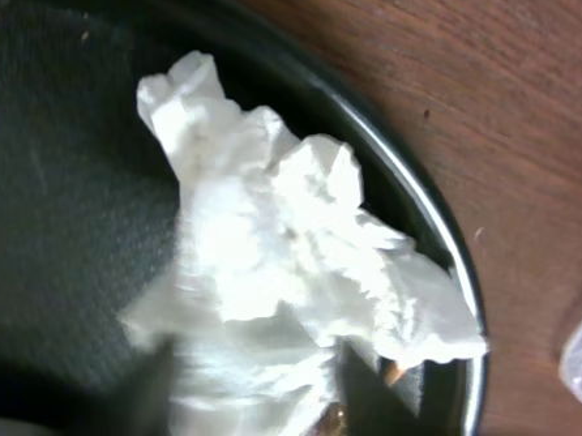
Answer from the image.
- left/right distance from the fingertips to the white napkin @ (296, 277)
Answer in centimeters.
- 1.0cm to the right
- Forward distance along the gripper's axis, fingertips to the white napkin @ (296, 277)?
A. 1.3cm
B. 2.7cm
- A
